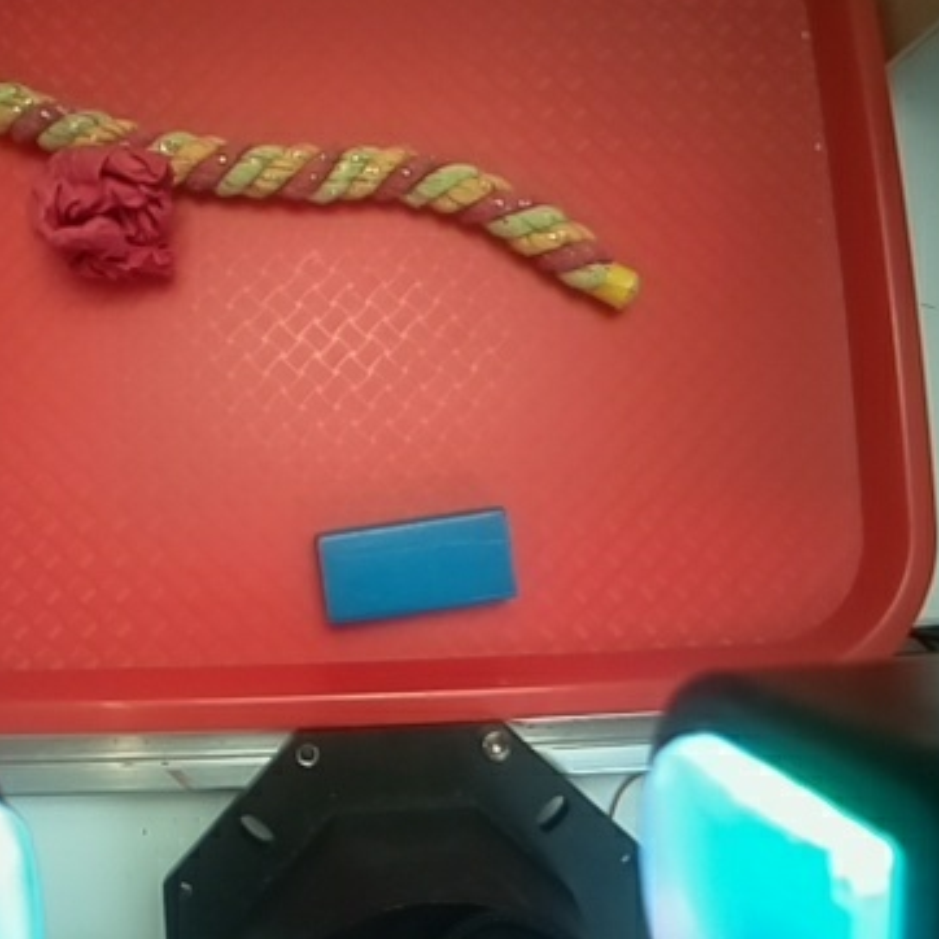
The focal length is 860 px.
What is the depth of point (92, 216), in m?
0.256
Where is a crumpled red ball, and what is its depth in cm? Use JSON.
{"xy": [107, 216], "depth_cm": 25.8}
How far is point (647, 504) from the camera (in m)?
0.290
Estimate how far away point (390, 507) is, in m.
0.288
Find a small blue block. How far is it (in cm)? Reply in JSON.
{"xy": [418, 566], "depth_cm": 27.6}
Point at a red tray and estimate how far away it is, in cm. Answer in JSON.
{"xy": [333, 665], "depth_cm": 28.4}
